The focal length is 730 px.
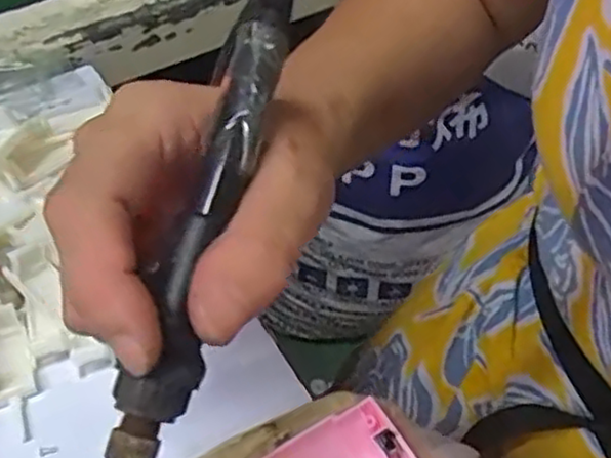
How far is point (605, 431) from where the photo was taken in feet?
1.045

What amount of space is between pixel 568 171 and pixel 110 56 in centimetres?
31.2

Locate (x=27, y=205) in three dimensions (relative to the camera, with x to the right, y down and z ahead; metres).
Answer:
(-0.131, -0.011, 0.346)

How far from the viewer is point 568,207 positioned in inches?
10.26

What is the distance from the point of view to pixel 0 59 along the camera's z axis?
423 mm

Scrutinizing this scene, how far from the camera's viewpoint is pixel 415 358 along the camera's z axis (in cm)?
40.4

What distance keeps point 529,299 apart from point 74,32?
313 mm

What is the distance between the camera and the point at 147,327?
0.175 m

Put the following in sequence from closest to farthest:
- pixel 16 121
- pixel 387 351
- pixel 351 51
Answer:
pixel 351 51 → pixel 16 121 → pixel 387 351

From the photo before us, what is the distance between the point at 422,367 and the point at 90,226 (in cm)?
25.6

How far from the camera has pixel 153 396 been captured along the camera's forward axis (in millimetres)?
183

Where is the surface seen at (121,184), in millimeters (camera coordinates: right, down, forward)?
(-45, -11, 180)

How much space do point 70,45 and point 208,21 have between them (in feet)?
0.303

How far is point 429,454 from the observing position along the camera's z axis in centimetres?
26.7

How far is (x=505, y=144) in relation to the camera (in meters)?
0.803

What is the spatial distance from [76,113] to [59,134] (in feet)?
0.068

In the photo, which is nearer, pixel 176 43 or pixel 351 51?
pixel 351 51

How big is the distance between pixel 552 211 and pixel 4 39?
32.9cm

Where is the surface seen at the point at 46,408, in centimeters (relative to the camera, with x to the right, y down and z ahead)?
(-11.0, 7.6, 31.4)

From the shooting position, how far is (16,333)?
332 millimetres

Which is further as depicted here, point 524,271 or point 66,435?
point 524,271

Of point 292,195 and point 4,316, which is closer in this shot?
point 292,195

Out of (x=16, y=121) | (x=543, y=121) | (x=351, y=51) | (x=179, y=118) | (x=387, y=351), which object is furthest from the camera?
(x=387, y=351)
